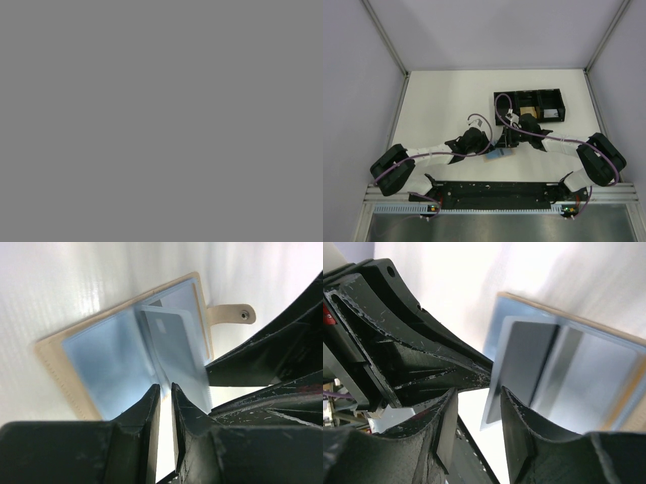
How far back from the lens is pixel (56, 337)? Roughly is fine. 5 inches
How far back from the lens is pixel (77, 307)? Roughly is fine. 5 inches
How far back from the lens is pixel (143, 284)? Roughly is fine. 6 inches
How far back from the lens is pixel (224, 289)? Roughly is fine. 9 inches
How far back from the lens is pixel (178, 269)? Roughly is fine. 7 inches
